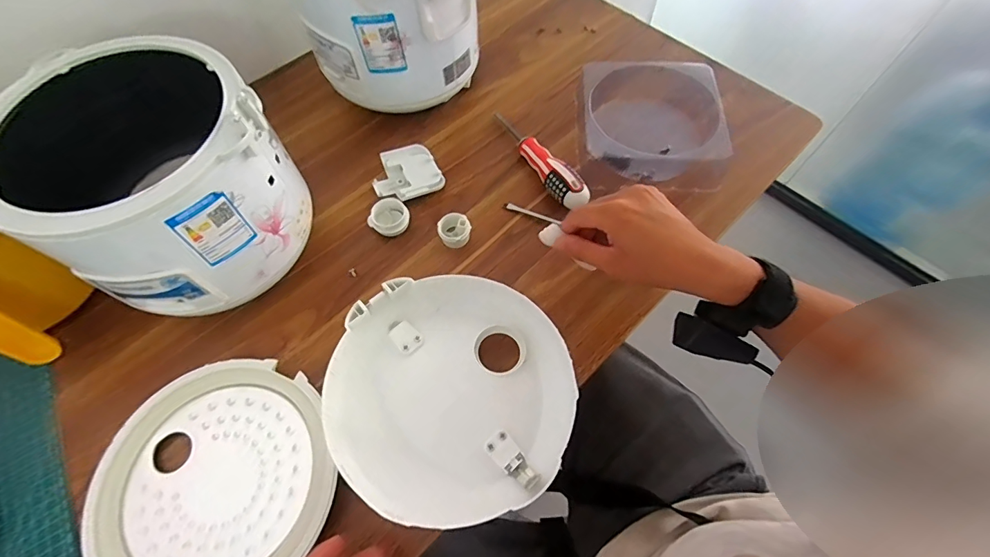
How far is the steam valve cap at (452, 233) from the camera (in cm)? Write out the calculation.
Edges: (454, 212), (454, 249)
Physical size across the view: about 4.1 cm
Apparent size = 249 - 212 = 37 px
Focal length: about 440 px
Distance = focal length * physical size / apparent size = 440 * 4.1 / 37 = 48.8 cm
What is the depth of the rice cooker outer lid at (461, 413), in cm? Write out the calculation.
Edges: (321, 398), (578, 398)
Physical size across the view: about 22.4 cm
Apparent size = 578 - 321 = 257 px
Distance = focal length * physical size / apparent size = 440 * 22.4 / 257 = 38.4 cm
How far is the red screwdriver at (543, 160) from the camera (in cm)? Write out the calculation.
Edges: (498, 113), (581, 205)
Physical size across the view: about 15.0 cm
Apparent size = sqrt((581 - 498)^2 + (205 - 113)^2) = 124 px
Distance = focal length * physical size / apparent size = 440 * 15.0 / 124 = 53.2 cm
